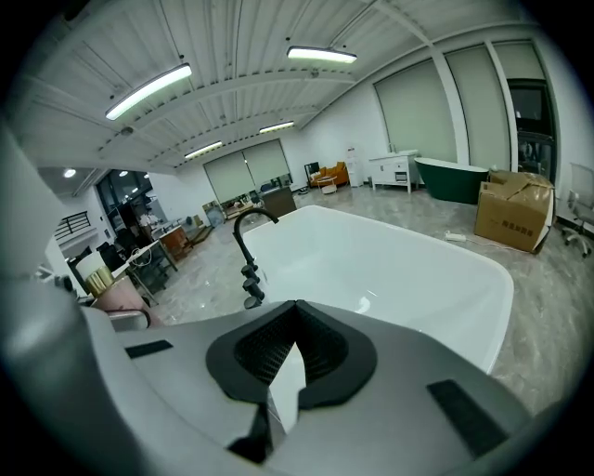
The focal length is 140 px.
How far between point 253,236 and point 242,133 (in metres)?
5.125

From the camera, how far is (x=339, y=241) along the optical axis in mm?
1045

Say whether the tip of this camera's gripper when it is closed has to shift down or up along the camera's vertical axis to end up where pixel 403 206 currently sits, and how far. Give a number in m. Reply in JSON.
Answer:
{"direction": "up", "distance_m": 0.523}

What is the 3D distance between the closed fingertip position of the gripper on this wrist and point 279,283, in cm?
118.3

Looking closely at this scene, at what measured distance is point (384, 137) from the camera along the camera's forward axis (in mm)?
2655

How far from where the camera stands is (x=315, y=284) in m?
1.087

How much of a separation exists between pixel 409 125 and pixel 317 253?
3.344 m

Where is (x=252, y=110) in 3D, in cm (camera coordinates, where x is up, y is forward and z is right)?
(335.8, 292.2, -122.6)

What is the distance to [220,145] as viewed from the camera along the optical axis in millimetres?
4537

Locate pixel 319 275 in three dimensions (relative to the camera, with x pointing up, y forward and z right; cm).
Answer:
(-33.7, 115.1, 17.7)

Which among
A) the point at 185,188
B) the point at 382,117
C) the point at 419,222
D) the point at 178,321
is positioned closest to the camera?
the point at 178,321

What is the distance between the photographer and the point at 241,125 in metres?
3.410

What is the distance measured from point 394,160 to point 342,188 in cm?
201.6

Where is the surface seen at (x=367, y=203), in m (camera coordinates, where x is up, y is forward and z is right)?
(0.639, 2.571, 1.346)

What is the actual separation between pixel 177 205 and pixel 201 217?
1.159 meters

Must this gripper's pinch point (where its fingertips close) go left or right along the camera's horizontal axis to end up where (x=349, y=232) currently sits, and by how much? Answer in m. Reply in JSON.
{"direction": "right", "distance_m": 0.349}

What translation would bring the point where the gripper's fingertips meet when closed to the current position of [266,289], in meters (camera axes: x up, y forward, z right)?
(-0.157, 0.412, -0.117)

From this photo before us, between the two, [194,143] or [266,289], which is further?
[194,143]

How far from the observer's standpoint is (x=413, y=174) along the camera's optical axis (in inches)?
89.62

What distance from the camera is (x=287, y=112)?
144.19 inches

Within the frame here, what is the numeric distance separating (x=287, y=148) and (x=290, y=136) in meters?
0.599

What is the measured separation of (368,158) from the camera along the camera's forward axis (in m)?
3.408

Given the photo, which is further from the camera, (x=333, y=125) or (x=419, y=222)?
(x=333, y=125)

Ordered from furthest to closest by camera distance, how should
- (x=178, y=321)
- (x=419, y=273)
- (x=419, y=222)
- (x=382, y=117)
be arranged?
(x=382, y=117)
(x=419, y=222)
(x=178, y=321)
(x=419, y=273)

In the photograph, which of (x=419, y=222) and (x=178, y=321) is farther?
(x=419, y=222)

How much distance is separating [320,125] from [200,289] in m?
5.849

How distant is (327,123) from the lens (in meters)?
3.985
